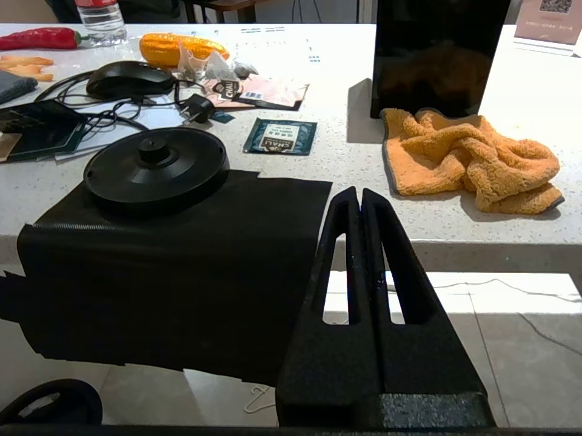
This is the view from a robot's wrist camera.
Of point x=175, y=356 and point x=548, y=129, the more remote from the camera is point x=548, y=129.
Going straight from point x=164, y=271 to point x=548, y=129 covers 43 cm.
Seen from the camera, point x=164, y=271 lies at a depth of 31 cm.
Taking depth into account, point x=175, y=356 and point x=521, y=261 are 30 cm apart.
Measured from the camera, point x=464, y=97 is 43 cm away.
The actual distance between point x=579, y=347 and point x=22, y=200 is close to 133 cm.
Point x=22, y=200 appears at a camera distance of 36 cm.
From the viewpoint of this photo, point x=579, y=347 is 106 cm away.
